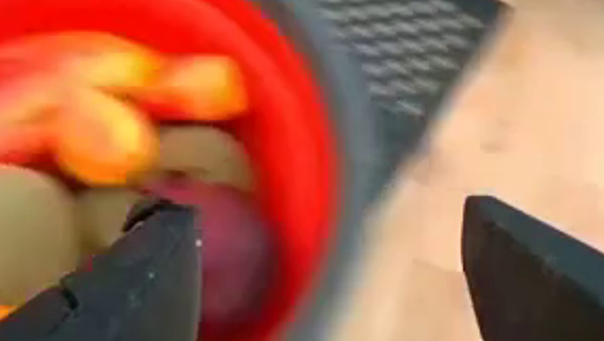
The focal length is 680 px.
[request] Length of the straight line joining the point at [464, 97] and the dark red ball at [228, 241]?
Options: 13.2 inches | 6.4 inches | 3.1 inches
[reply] 13.2 inches
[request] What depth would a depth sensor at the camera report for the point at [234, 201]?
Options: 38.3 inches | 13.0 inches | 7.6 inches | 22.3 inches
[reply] 7.6 inches
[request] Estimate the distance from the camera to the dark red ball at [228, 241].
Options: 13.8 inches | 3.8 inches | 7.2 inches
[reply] 7.2 inches
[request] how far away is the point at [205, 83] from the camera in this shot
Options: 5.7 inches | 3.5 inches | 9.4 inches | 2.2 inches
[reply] 9.4 inches
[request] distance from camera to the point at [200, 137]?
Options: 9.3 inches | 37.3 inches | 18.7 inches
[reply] 9.3 inches
